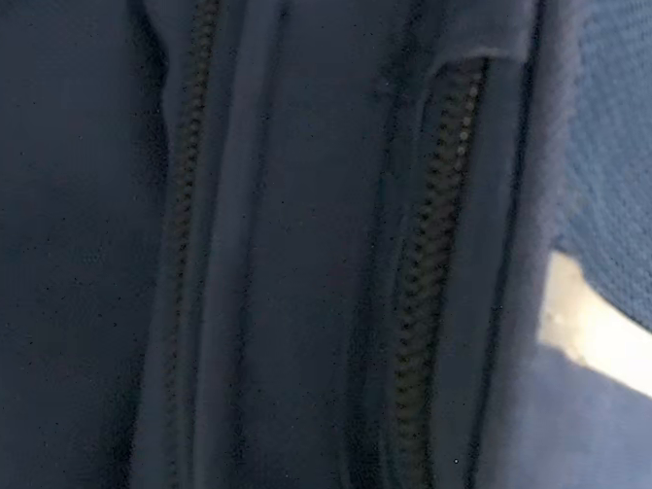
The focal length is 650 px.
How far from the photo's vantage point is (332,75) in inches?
3.65

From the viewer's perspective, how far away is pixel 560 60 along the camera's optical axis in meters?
0.075

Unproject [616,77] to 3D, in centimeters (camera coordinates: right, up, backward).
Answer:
(4.4, 2.4, -9.1)

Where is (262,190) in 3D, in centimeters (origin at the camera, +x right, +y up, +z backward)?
(-0.7, 0.7, -9.4)

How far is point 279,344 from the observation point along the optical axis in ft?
0.312

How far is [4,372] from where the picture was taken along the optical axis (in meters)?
0.137

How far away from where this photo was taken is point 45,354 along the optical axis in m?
0.136

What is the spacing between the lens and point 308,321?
0.095 metres

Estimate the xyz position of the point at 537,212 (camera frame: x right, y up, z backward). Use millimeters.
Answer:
(25, 4, -74)

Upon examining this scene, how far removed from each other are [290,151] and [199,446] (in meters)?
0.039

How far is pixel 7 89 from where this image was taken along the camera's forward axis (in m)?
0.141

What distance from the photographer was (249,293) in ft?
0.313

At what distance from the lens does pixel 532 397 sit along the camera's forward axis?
7.4cm
